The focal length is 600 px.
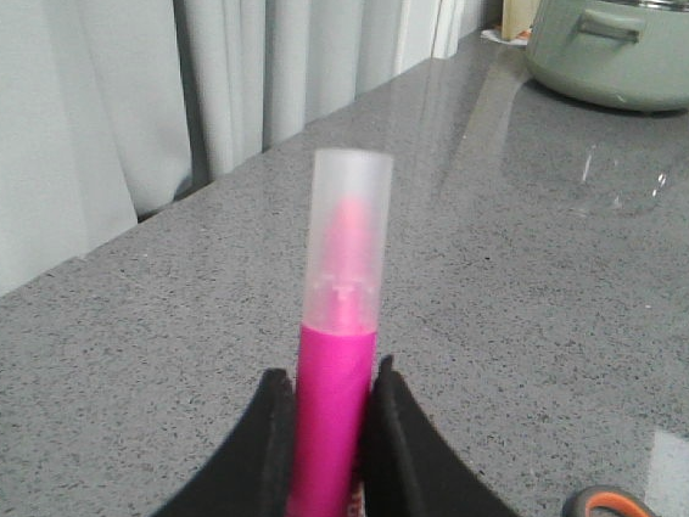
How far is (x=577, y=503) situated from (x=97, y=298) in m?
0.31

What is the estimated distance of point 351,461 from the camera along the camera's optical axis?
0.10m

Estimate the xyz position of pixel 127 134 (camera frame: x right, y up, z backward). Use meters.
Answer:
(-0.181, 0.104, -0.497)

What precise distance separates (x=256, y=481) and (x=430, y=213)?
47.7cm

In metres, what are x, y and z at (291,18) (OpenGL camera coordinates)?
(-0.052, 0.234, -0.581)

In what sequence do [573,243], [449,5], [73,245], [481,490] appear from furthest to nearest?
[449,5] > [573,243] > [73,245] > [481,490]

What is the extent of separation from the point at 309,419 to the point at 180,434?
0.24 metres

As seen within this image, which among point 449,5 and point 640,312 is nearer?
point 640,312

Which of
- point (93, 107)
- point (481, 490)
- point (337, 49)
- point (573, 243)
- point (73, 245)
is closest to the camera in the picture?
point (481, 490)

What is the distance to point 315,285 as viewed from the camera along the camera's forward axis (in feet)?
0.36

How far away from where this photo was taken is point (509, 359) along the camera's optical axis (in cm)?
39.1

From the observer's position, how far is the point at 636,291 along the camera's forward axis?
0.47 metres

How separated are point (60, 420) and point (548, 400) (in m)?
0.28

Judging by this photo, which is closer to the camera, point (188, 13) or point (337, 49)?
point (188, 13)

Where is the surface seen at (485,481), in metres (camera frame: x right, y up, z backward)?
(0.072, -0.114, -0.314)

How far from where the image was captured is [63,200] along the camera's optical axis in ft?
1.33

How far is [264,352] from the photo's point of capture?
37.6 centimetres

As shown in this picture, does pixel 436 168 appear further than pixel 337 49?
No

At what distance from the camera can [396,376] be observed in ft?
0.36

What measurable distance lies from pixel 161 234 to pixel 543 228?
1.074ft

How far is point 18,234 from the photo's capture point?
395 mm

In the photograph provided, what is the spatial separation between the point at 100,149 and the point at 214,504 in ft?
1.31

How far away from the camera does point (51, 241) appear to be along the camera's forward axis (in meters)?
0.42
